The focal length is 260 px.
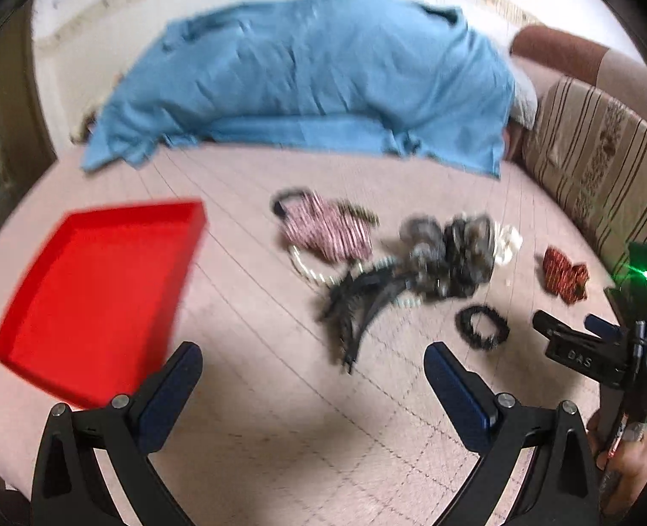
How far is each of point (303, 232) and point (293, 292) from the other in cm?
5.8

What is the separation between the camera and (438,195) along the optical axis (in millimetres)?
368

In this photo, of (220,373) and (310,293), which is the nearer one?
(220,373)

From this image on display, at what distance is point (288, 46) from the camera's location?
36.5cm

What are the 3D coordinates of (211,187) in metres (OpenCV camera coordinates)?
(-0.159, -0.108, 0.337)

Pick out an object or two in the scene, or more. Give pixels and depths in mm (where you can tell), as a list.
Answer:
- grey organza scrunchie (478,249): 206 mm
- small black hair tie (481,326)
- blue cloth (309,81): 402 mm
- plaid scrunchie (326,230): 247 mm
- red tray (96,290): 197 mm

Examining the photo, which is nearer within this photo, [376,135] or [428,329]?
[428,329]

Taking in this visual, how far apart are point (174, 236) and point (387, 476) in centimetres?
30.1

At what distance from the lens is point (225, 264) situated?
24.7cm

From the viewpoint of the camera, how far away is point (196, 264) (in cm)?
24.3

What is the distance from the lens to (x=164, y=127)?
0.42m

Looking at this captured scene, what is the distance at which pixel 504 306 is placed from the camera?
23.7cm

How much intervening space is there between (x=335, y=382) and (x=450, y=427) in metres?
0.10

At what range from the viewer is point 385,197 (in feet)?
1.14

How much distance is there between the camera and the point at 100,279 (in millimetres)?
207

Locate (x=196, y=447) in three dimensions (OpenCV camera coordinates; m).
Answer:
(-0.085, 0.124, 0.129)

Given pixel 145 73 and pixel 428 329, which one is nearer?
pixel 428 329

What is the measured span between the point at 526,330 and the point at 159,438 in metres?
0.32
